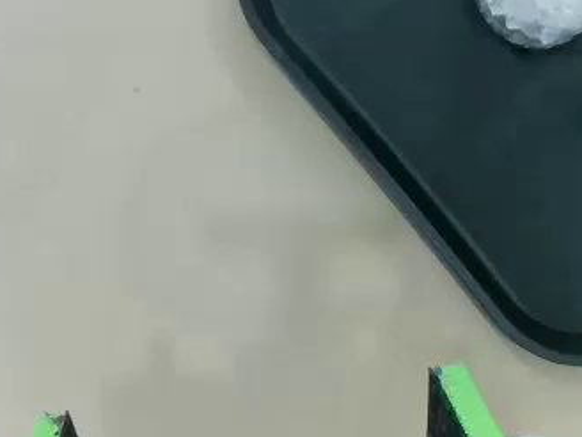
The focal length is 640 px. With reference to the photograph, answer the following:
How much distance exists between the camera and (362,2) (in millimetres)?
294

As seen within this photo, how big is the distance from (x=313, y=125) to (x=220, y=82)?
49 mm

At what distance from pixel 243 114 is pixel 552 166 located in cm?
14.7

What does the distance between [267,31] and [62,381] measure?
7.61 inches

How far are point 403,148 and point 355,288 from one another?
0.220 feet

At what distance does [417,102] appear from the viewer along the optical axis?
0.948 feet

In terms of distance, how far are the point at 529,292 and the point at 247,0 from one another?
187mm

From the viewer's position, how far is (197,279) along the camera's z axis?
292mm

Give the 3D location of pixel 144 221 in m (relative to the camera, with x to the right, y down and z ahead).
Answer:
(-0.069, 0.001, 0.296)

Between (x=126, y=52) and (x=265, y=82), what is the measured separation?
2.84 inches

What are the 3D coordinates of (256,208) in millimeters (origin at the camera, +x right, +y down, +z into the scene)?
(-16, -4, 289)

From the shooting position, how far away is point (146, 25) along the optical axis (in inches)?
11.94

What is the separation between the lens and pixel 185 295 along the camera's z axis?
292mm

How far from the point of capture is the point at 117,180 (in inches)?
11.76

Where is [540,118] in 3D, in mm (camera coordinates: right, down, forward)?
(119, -48, 286)

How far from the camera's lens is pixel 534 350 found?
0.894ft

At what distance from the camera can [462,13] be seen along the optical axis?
0.292 meters

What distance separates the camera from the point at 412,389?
0.913ft
